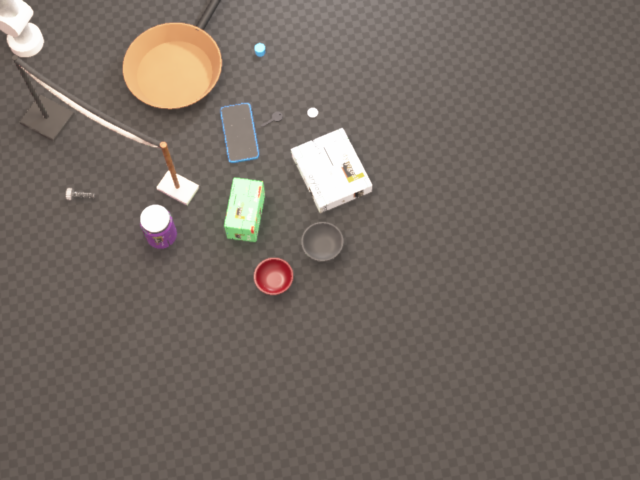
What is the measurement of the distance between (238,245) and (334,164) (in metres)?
0.293

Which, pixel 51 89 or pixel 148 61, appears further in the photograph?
pixel 148 61

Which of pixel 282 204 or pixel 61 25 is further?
pixel 61 25

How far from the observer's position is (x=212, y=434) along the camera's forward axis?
7.687ft

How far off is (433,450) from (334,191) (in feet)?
2.062

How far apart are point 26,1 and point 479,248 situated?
1309 millimetres

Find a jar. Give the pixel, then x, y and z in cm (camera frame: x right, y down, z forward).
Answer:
(158,226), at (-35.9, -3.0, 242.0)

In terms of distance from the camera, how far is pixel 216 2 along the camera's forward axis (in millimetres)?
2692

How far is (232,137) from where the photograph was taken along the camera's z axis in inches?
102.51

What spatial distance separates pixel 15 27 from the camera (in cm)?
258.9

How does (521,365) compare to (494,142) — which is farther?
(494,142)

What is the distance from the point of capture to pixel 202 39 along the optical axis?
8.814 feet

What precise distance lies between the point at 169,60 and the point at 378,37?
1.712 ft

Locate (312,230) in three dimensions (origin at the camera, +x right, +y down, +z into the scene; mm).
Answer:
(-17, -22, 2498)

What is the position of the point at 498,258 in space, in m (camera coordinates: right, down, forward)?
(0.407, 0.042, 2.480)

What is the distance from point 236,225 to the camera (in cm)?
244.8

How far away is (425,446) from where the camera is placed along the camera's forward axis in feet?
7.620

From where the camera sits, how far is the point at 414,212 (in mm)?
2528

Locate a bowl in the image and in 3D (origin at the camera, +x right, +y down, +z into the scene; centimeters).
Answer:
(322, 241), at (0.6, 0.3, 250.2)
